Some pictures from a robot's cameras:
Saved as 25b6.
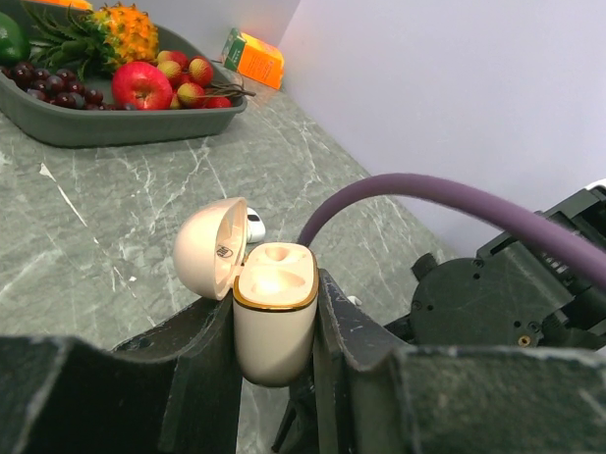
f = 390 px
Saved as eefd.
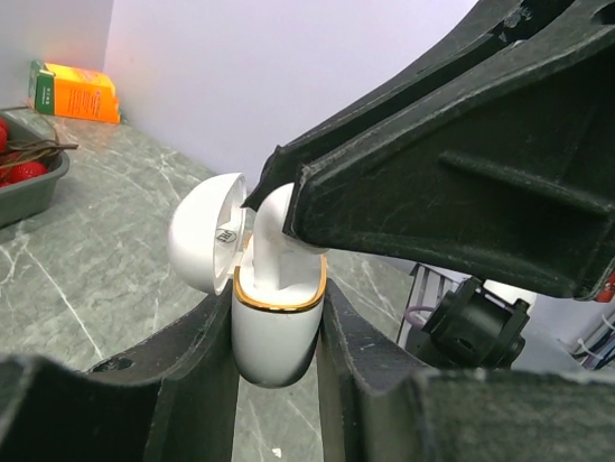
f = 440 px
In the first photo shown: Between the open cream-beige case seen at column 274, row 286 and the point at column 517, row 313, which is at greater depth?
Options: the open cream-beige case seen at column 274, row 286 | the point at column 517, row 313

the point at column 517, row 313

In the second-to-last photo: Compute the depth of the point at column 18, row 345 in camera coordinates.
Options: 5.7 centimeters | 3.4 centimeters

3.4 centimeters

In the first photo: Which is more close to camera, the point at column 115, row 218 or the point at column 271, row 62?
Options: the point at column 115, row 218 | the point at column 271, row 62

the point at column 115, row 218

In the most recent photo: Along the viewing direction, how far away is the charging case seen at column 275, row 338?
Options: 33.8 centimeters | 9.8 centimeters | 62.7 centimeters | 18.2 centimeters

9.8 centimeters

